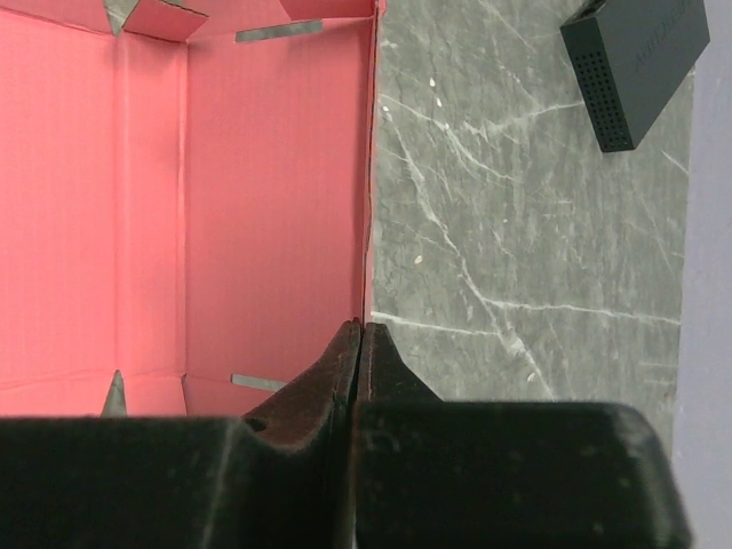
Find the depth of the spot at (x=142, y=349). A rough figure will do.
19 cm

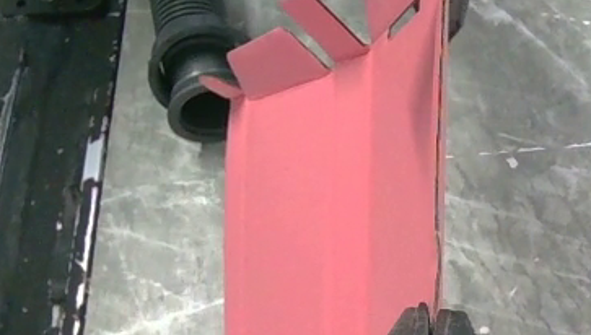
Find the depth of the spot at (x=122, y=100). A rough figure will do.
51 cm

